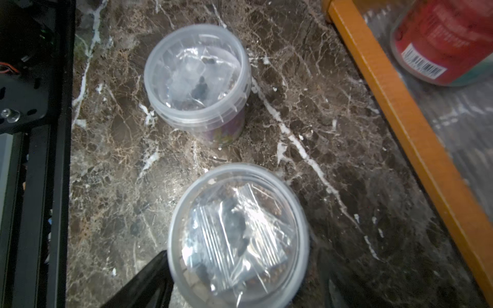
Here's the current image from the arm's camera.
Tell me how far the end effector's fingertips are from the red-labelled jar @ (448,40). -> 19.0 cm
